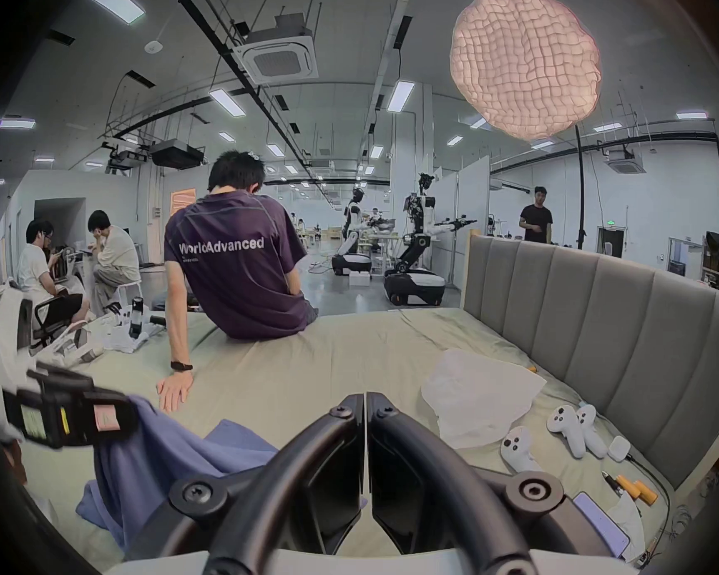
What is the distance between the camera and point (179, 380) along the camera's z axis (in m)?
0.48

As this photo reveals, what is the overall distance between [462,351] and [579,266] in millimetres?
380

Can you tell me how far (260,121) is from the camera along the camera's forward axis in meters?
5.43

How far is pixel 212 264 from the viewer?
594mm

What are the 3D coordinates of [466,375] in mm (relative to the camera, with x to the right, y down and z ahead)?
(224, 185, 444)

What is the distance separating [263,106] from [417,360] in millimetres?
5634

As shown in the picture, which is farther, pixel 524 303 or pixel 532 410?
pixel 524 303

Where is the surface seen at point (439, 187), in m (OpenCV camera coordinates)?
(1.358, -1.729, 3.678)

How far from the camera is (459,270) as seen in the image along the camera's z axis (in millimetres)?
3157

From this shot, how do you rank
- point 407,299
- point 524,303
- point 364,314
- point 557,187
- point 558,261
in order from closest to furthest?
point 558,261
point 524,303
point 364,314
point 407,299
point 557,187

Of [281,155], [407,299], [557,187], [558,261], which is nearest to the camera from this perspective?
[558,261]

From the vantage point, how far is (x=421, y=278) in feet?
8.43

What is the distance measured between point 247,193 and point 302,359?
0.52 m

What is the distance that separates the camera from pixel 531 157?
17.874ft

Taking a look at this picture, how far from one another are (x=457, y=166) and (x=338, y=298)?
6.52 meters

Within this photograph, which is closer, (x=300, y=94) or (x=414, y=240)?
(x=414, y=240)

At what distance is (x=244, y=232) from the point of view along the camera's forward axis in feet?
1.94

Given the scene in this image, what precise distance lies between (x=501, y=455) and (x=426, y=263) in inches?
172.64

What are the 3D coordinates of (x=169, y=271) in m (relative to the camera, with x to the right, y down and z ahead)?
(-0.553, -0.050, 0.550)

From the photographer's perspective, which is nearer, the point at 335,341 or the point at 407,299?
the point at 335,341

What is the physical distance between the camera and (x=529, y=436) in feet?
0.92

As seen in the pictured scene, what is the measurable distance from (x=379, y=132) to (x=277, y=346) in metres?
7.15

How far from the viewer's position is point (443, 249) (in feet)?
12.40
